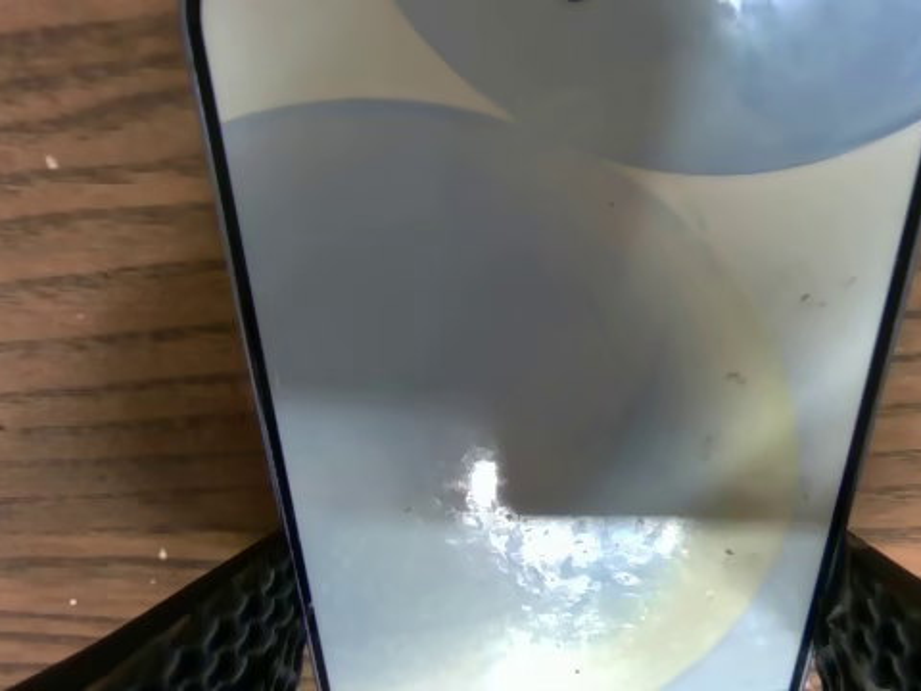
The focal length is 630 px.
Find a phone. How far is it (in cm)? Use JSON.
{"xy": [572, 200], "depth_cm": 6.6}
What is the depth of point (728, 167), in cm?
6.4
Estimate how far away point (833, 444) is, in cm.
7.6
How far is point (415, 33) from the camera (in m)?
0.061
